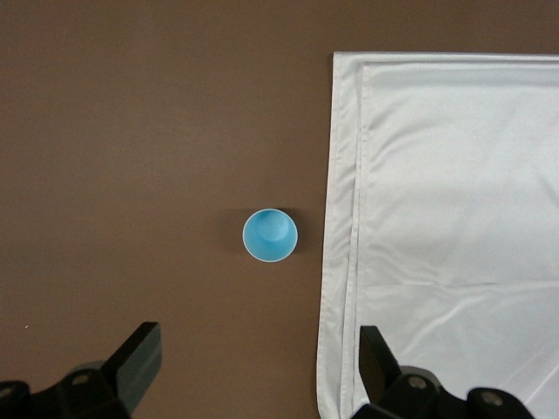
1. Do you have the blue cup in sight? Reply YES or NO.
YES.
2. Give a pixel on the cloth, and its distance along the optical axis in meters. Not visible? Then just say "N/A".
(454, 219), 0.55 meters
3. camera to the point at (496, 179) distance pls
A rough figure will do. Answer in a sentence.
From the lens, the point at (496, 179) is about 0.53 meters away.
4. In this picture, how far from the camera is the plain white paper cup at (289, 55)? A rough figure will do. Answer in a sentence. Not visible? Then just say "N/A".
N/A
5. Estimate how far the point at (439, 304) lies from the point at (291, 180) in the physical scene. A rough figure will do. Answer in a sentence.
Between the point at (291, 180) and the point at (439, 304), the distance is 0.32 meters.
